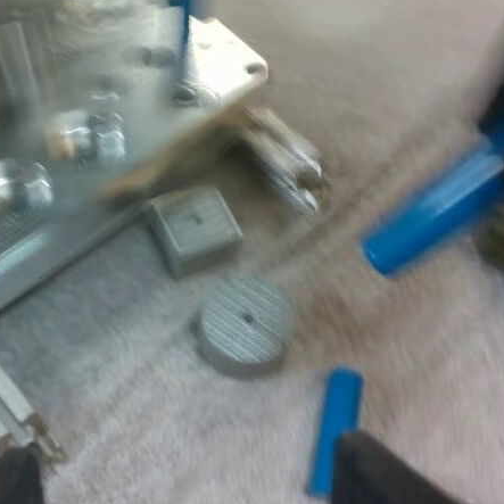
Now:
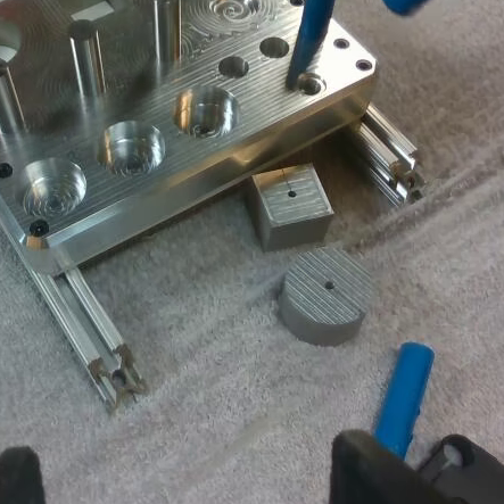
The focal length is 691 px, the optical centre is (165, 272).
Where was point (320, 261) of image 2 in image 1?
[236, 292]
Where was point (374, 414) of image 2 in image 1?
[310, 450]
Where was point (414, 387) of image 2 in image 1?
[347, 416]
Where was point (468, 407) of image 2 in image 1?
[404, 429]
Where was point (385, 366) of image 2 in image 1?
[315, 396]
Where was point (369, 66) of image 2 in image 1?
[260, 69]
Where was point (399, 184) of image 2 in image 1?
[308, 193]
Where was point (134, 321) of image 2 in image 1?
[44, 380]
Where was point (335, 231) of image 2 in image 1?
[246, 249]
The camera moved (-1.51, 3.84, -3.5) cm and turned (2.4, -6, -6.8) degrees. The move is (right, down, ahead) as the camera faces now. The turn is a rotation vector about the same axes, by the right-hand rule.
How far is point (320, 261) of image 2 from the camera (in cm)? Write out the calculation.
Same point in image 1: (236, 292)
Lens distortion: small
With the camera's turn undone = (236, 292) rotated by (-2.4, 6, 6.8) degrees = (306, 334)
Disparity in y = 334 - 261 = 73 px
Pixels from centre = 334 - 272 = 62 px
Depth = (focal length * move down - pixels from centre * move ahead) / disparity = (691 * 3.84 - 62 * (-3.5)) / 73 = (2653.44 - (-217)) / 73 = 2870.44 / 73 = 39.3 cm
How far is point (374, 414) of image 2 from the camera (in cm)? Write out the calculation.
Same point in image 1: (310, 450)
Lens distortion: small
With the camera's turn undone = (310, 450) rotated by (-2.4, 6, 6.8) degrees = (365, 507)
Disparity in y = 507 - 414 = 93 px
Pixels from centre = 507 - 272 = 235 px
Depth = (focal length * move down - pixels from centre * move ahead) / disparity = (691 * 3.84 - 235 * (-3.5)) / 93 = (2653.44 - (-822.5)) / 93 = 3475.94 / 93 = 37.4 cm
